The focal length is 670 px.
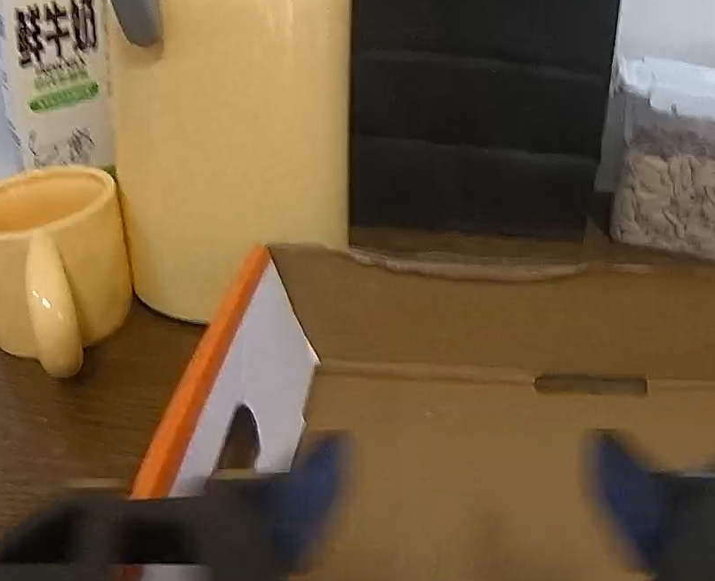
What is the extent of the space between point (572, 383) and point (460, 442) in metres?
0.07

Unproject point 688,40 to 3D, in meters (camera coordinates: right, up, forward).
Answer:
(0.275, 0.215, 0.485)

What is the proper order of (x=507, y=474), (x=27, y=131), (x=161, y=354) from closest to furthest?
(x=507, y=474)
(x=161, y=354)
(x=27, y=131)

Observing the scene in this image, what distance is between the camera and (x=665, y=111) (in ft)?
1.28

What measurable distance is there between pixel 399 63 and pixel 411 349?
213 millimetres

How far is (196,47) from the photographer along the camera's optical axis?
0.30m

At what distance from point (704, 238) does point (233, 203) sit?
1.069 feet

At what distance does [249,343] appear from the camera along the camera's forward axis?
26.0 centimetres

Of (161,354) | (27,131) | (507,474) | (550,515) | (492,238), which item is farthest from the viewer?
(492,238)

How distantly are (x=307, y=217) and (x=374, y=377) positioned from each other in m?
0.10

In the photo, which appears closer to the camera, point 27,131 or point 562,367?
point 562,367

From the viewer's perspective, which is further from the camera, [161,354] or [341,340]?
[161,354]

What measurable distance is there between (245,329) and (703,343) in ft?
0.72

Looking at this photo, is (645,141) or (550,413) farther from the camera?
(645,141)

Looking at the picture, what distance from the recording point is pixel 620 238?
0.46m

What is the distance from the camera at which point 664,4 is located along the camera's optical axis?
47.3cm

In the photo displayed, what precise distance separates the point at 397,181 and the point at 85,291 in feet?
0.77

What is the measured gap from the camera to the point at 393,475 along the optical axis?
0.27m

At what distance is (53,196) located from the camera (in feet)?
1.23

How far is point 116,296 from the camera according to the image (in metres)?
0.36

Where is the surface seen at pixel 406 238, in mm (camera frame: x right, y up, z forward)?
(35, 37, 469)

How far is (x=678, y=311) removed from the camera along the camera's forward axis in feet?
0.96

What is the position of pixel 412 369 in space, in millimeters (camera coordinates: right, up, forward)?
(26, -39, 325)
